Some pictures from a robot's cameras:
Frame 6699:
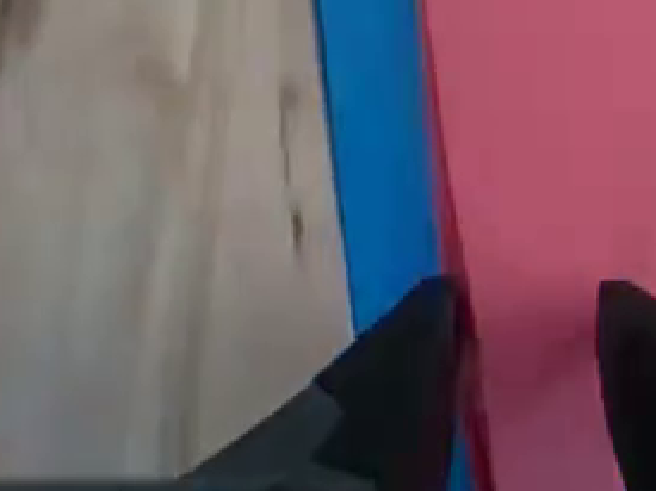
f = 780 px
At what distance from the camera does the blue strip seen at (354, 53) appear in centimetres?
The blue strip seen at (354, 53) appears at a camera distance of 11.2 centimeters.

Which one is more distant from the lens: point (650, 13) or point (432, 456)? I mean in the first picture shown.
Of point (650, 13) and point (432, 456), the more remote from the camera is point (650, 13).

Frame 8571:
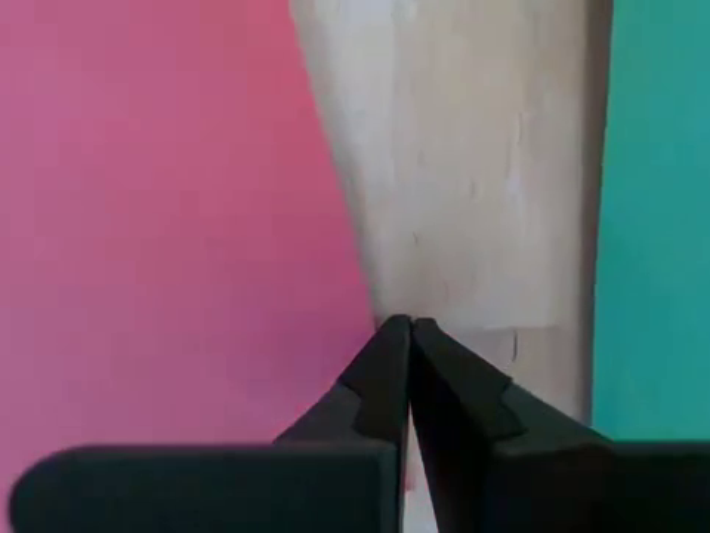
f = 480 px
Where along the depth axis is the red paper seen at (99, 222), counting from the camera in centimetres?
Relative to the camera, the red paper seen at (99, 222) sits at a depth of 9.7 centimeters.

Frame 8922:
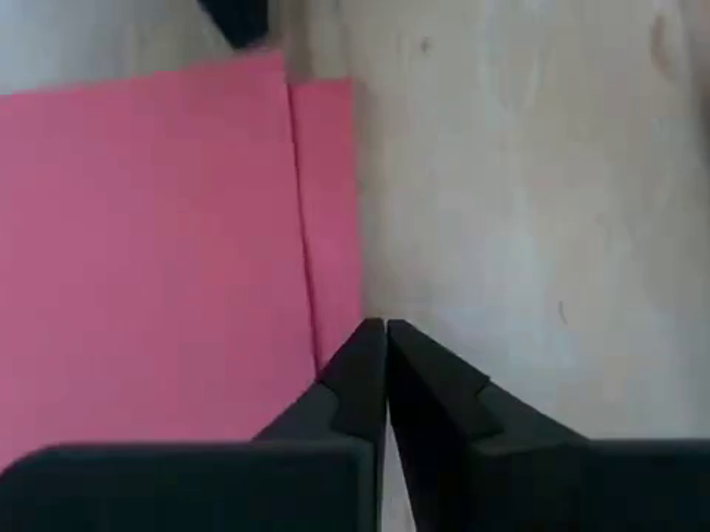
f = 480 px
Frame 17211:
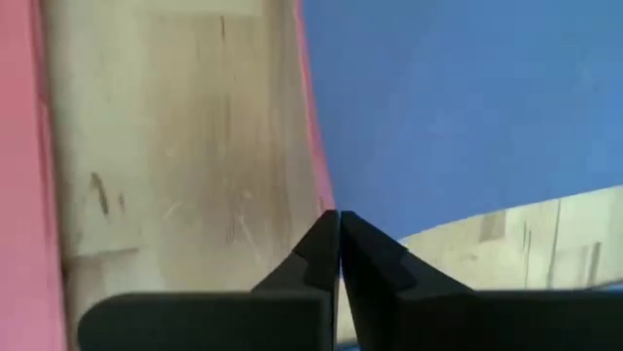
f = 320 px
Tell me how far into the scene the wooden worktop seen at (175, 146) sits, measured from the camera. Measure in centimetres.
Seen from the camera, the wooden worktop seen at (175, 146) lies at a depth of 11.7 centimeters.

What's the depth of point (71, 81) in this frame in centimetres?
Point (71, 81) has a depth from the camera of 10.2 centimeters.

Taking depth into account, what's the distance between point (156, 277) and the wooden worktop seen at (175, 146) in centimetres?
Point (156, 277) and the wooden worktop seen at (175, 146) sit about 5.1 centimeters from each other.

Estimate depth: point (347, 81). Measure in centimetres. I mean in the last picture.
Relative to the camera, point (347, 81) sits at a depth of 13.5 centimeters.

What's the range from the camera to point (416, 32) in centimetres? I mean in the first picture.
In camera coordinates, point (416, 32) has a depth of 11.2 centimeters.

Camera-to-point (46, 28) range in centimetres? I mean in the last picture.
The camera sees point (46, 28) at a depth of 9.8 centimeters.

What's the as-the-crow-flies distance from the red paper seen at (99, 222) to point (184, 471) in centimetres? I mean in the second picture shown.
The Euclidean distance from the red paper seen at (99, 222) to point (184, 471) measures 7.7 centimeters.

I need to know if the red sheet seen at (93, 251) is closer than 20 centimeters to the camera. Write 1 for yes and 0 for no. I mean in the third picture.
1

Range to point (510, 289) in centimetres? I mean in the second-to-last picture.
The camera is separated from point (510, 289) by 11.6 centimeters.

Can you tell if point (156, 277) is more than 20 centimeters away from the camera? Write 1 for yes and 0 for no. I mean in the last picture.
0

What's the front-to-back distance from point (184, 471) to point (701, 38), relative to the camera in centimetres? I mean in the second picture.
Seen from the camera, point (701, 38) lies further off than point (184, 471) by about 6.5 centimeters.

